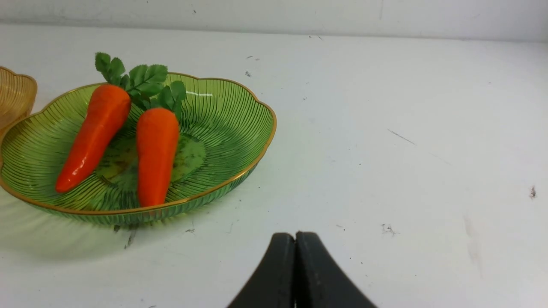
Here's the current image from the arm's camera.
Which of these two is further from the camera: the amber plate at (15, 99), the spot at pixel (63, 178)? The amber plate at (15, 99).
